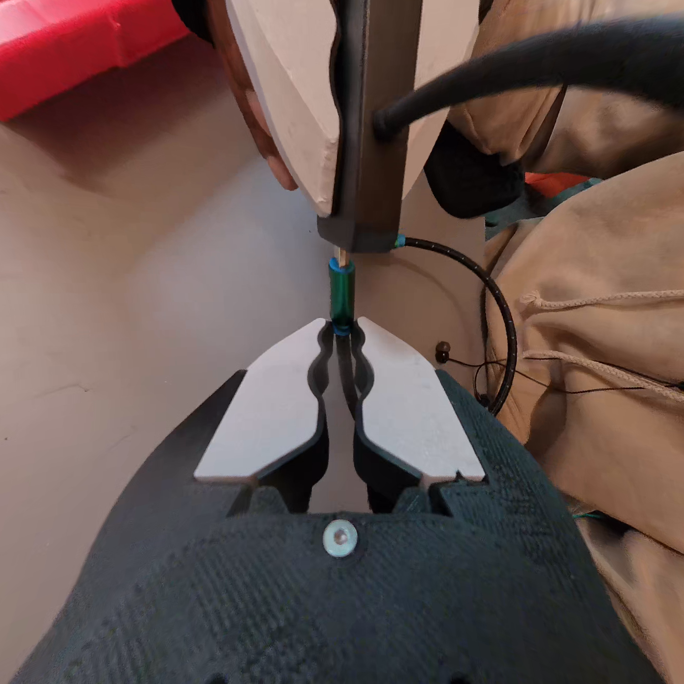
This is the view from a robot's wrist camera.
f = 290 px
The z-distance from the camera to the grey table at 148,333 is 167 mm.
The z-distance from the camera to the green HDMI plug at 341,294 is 118 mm.
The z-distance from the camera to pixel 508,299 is 312 mm.
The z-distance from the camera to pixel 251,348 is 196 mm.
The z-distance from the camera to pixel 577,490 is 269 mm.
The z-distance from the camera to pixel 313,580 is 45 mm.
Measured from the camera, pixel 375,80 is 65 mm away.
